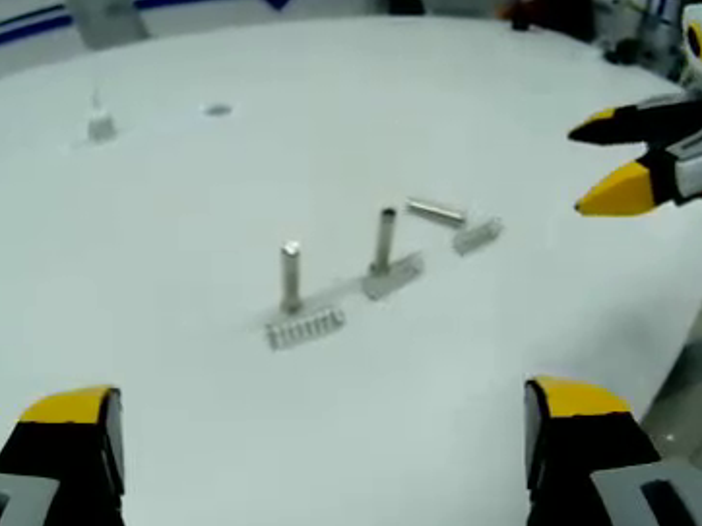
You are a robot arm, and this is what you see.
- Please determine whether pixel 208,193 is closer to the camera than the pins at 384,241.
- no
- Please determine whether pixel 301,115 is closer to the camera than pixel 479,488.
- no
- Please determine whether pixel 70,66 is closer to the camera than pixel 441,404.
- no
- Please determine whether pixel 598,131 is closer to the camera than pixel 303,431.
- no
